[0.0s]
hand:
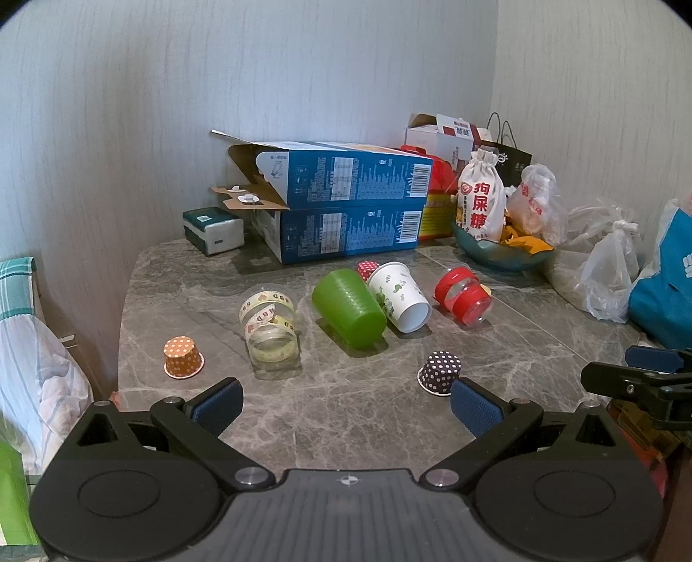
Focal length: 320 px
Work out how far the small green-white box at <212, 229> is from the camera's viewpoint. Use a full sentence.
The small green-white box at <212, 229> is at a depth of 56 cm.
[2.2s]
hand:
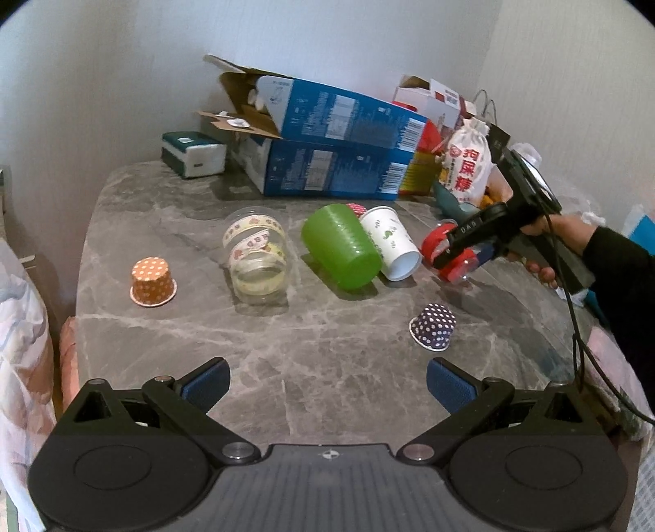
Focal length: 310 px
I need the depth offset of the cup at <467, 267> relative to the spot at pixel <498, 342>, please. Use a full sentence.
Along the optical axis, the cup at <467, 267> is offset behind the spot at pixel <498, 342> by 5 cm.
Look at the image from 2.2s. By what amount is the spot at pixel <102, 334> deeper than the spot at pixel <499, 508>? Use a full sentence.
From the camera, the spot at pixel <102, 334> is more distant than the spot at pixel <499, 508> by 17 cm.
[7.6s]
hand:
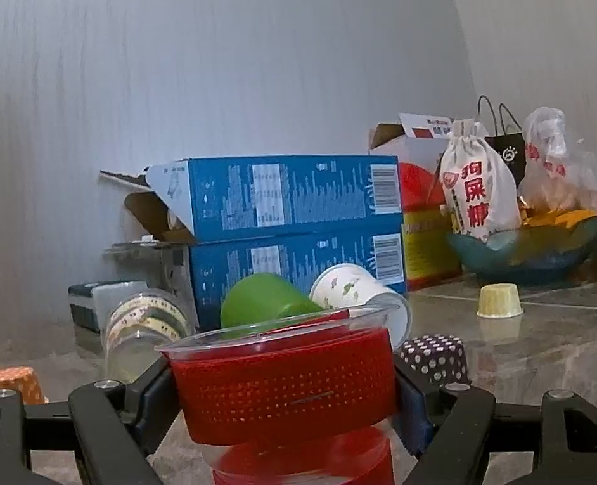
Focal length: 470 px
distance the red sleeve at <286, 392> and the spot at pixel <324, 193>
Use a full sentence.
As the crow flies, the red sleeve at <286, 392> to the spot at pixel <324, 193> is 52 cm.
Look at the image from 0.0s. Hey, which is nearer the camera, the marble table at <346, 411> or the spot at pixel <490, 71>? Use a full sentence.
Of the marble table at <346, 411> and the spot at pixel <490, 71>, the one in front from the camera's view is the marble table at <346, 411>.
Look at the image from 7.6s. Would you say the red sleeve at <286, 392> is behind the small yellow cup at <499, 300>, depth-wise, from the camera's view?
No
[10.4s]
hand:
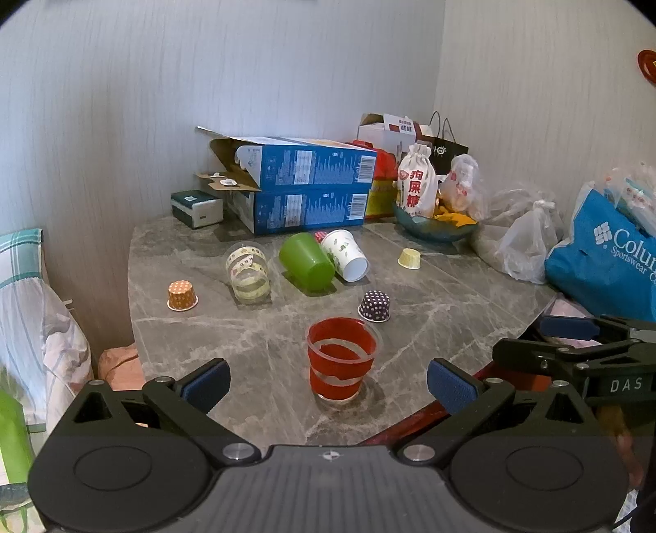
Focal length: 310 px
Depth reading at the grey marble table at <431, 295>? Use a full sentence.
The depth at the grey marble table at <431, 295> is 52 cm.
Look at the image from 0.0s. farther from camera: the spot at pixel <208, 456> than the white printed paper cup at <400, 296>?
No
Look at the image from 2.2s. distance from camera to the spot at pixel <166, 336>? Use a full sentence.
From the lens, the spot at pixel <166, 336> is about 23 cm away.
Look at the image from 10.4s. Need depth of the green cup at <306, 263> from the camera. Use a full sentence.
From the lens, the green cup at <306, 263> is about 47 cm away.
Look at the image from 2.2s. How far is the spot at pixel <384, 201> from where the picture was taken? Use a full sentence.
In camera coordinates, the spot at pixel <384, 201> has a depth of 62 cm.
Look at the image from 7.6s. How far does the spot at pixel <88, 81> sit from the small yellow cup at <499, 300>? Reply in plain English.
Straight-line distance, the small yellow cup at <499, 300> to the spot at pixel <88, 81>: 71 cm.
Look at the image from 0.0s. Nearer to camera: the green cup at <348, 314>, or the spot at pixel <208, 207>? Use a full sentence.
In the comparison between the green cup at <348, 314> and the spot at pixel <208, 207>, the closer to the camera is the green cup at <348, 314>.
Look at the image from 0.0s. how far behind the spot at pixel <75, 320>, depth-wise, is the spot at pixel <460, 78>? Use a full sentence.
Relative to the spot at pixel <75, 320>, the spot at pixel <460, 78> is further back by 21 cm.
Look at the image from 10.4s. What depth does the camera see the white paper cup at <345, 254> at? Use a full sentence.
The photo places the white paper cup at <345, 254> at a depth of 51 cm.
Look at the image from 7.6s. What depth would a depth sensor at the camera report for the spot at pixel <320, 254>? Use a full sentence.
Seen from the camera, the spot at pixel <320, 254> lies at a depth of 62 cm.
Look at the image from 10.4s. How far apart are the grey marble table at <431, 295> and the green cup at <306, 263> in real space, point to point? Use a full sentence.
A string stretched from the grey marble table at <431, 295> to the green cup at <306, 263> would measure 23 cm.
